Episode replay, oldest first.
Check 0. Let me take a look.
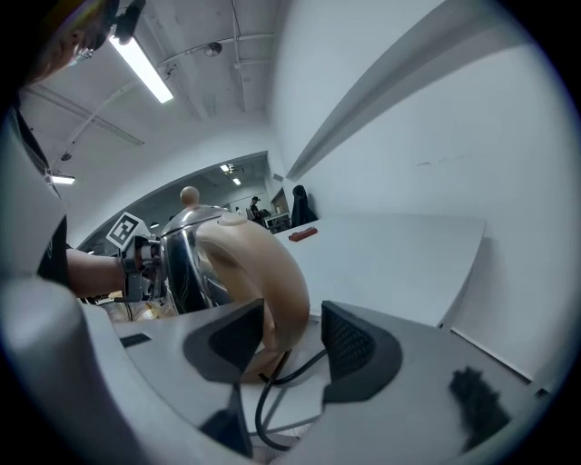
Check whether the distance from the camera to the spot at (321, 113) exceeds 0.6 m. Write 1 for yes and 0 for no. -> 1
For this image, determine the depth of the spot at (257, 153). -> around 2.46 m
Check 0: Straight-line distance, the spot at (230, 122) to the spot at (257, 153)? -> around 0.93 m
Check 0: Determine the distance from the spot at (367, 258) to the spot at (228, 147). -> around 2.99 m
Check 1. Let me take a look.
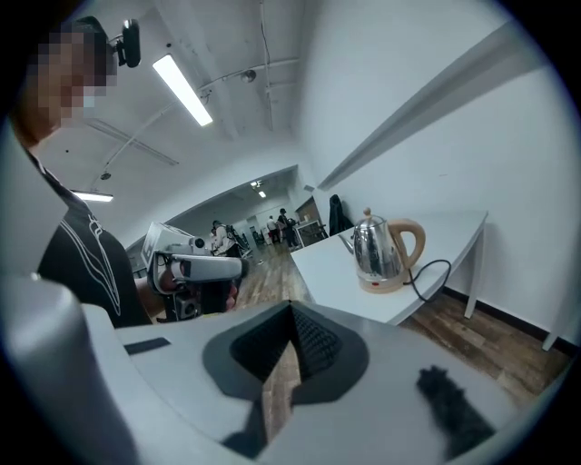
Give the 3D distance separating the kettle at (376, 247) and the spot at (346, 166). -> around 1.79 m
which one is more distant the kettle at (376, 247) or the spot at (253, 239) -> the spot at (253, 239)
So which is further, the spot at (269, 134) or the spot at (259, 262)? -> the spot at (259, 262)
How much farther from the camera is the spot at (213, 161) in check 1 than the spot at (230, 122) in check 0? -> 0.46 m
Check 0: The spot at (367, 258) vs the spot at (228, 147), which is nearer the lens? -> the spot at (367, 258)
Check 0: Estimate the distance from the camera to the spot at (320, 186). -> around 1.68 m
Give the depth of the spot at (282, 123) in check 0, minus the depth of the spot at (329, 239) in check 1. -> 0.49 m
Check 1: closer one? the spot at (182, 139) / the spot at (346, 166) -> the spot at (346, 166)
